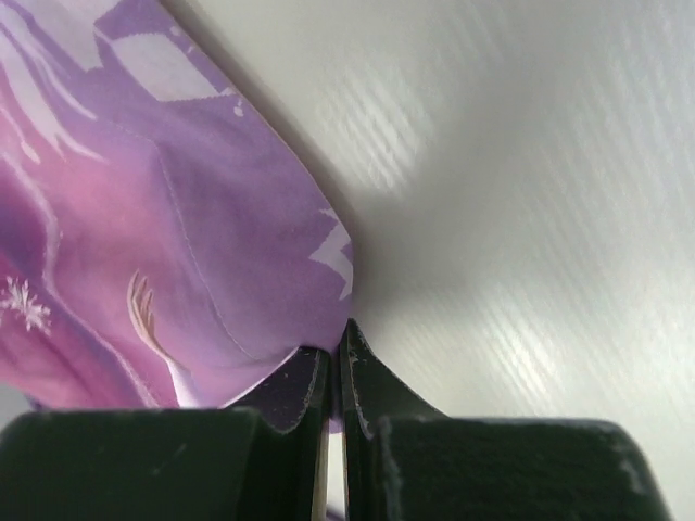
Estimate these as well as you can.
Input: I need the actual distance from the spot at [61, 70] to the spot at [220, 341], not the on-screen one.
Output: 96 mm
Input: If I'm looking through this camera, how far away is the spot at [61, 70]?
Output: 123 mm
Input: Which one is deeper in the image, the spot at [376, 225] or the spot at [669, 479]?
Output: the spot at [669, 479]
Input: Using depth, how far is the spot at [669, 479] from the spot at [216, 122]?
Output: 181 mm
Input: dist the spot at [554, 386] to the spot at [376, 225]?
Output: 76 mm
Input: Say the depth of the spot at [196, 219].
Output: 128 mm
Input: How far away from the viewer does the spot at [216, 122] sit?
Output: 113 mm
